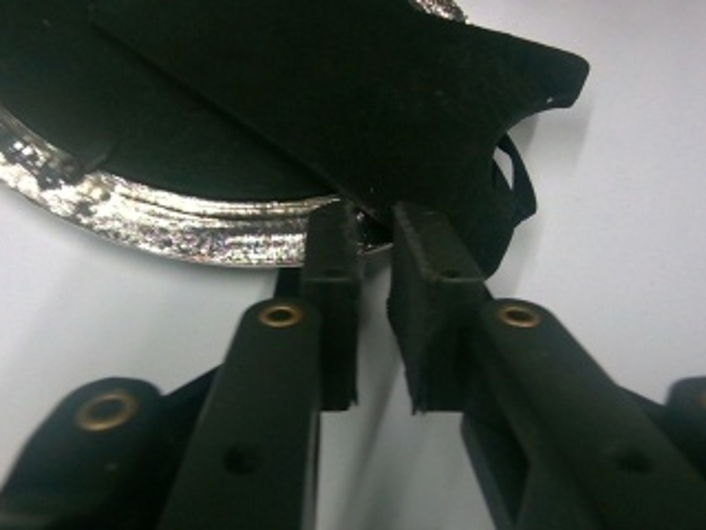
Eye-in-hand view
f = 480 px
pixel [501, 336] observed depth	69 mm
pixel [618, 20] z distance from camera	158 mm
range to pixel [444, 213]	107 mm
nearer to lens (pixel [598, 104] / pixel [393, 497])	Pixel [393, 497]
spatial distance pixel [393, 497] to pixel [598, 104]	125 mm
